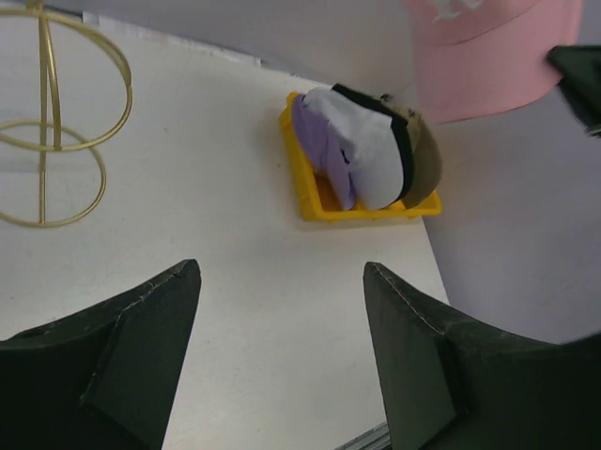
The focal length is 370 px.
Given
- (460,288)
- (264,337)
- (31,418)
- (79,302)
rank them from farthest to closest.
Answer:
1. (460,288)
2. (264,337)
3. (79,302)
4. (31,418)

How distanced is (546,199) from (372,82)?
48.3 centimetres

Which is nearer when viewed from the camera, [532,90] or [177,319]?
[177,319]

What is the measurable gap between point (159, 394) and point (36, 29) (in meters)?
0.61

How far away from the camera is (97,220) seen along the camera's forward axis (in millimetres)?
477

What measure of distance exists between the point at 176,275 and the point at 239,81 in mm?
645

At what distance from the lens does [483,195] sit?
81.7 cm

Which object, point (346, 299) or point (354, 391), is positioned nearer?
point (354, 391)

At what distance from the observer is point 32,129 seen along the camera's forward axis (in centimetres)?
46.7

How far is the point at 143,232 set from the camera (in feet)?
1.65

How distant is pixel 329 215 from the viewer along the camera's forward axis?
0.63 metres

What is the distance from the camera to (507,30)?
0.33m

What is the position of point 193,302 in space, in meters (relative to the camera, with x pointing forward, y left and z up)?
(0.143, 0.039, -0.029)

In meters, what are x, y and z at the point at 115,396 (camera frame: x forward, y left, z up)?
(0.083, 0.041, -0.038)

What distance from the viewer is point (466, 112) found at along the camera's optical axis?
0.36m

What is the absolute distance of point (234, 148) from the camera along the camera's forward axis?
2.090 ft

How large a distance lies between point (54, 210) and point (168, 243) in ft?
0.47

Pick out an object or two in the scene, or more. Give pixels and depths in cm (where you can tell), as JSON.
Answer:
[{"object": "stand", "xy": [56, 121]}, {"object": "yellow tray", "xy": [310, 202], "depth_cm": 63.0}]
